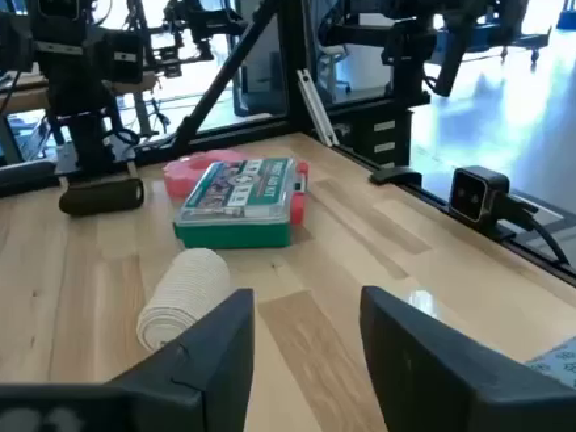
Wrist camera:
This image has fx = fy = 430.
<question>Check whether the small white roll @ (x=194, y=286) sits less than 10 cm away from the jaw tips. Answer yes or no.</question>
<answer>No</answer>
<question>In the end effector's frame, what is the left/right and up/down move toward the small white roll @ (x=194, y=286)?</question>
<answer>Left by 6.8 cm and down by 8.8 cm</answer>
